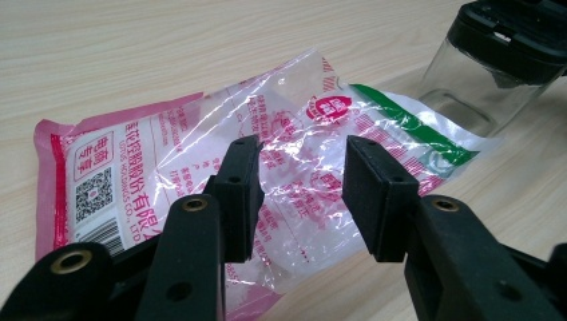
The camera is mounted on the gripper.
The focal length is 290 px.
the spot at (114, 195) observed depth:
0.133 metres.
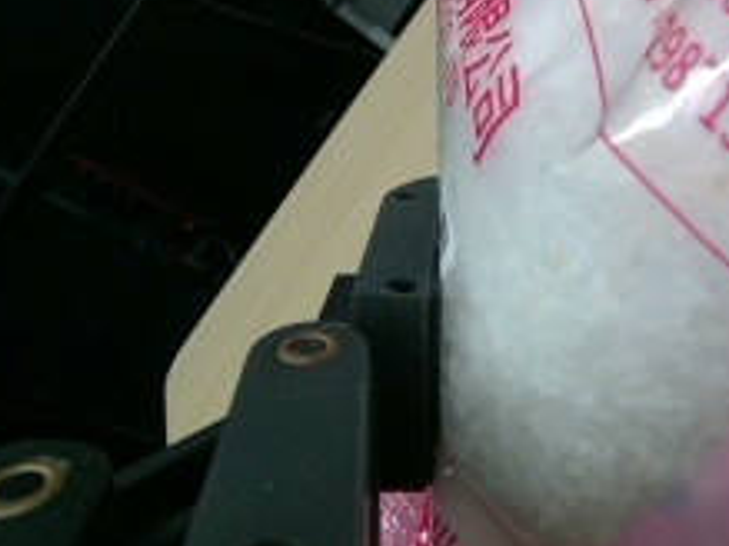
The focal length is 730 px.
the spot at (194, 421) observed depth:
0.500 metres.
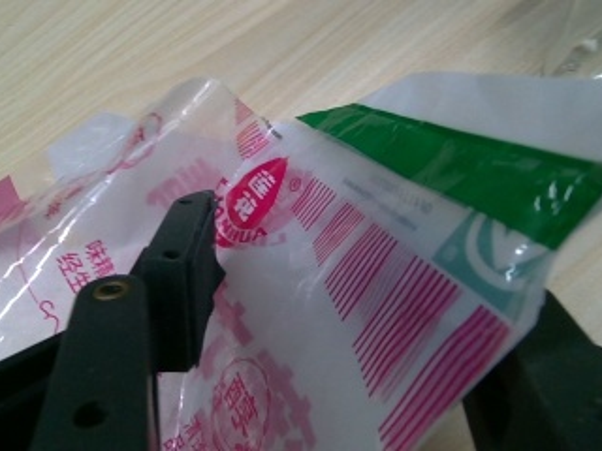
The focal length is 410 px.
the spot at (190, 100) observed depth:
0.147 metres.
